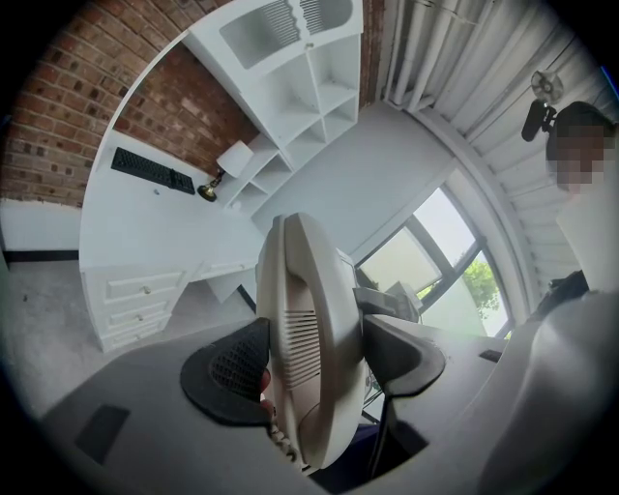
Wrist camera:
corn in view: No.
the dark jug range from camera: Not found.
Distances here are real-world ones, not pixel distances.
direct distance point column 361, row 234–point column 266, row 135: 103.0cm.
the telephone distance from lens: 8.7cm.
